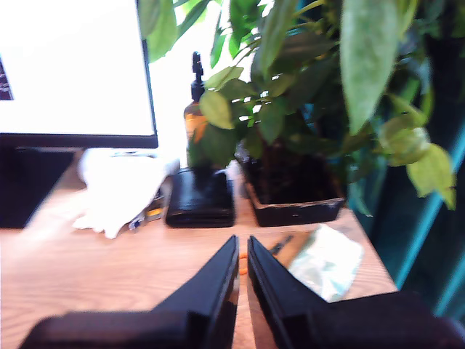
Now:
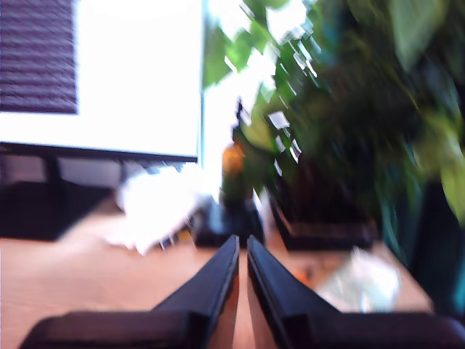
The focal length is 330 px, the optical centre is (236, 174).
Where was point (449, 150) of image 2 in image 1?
[413, 140]
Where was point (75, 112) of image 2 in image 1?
[10, 97]
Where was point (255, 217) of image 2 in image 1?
[224, 186]
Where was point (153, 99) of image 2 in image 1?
[97, 79]
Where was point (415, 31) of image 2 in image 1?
[370, 97]
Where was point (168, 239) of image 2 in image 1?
[137, 220]
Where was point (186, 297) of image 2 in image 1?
on the gripper
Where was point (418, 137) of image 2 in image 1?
[385, 117]
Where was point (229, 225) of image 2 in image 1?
[199, 198]
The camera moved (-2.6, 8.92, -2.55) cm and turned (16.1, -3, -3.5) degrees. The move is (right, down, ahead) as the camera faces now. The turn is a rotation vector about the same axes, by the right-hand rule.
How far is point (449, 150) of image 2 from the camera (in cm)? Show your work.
In image 1: (413, 140)
Lens distortion: small
With the camera's turn undone = (413, 140) rotated by (-16.1, 3, 3.5) degrees = (438, 246)
Parallax in y = 246 - 150 = 96 px
Pixels from centre = 246 - 174 = 72 px
Depth = (focal length * move down - pixels from centre * move ahead) / parallax = (330 * 8.92 - 72 * (-2.55)) / 96 = (2943.6 - (-183.6)) / 96 = 3127.2 / 96 = 32.6 cm
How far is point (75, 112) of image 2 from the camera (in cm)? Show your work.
In image 1: (10, 97)
Lens distortion: small
With the camera's turn undone = (10, 97) rotated by (-16.1, 3, 3.5) degrees = (43, 180)
Parallax in y = 180 - 112 = 68 px
Pixels from centre = 180 - 174 = 6 px
Depth = (focal length * move down - pixels from centre * move ahead) / parallax = (330 * 8.92 - 6 * (-2.55)) / 68 = (2943.6 - (-15.3)) / 68 = 2958.9 / 68 = 43.5 cm
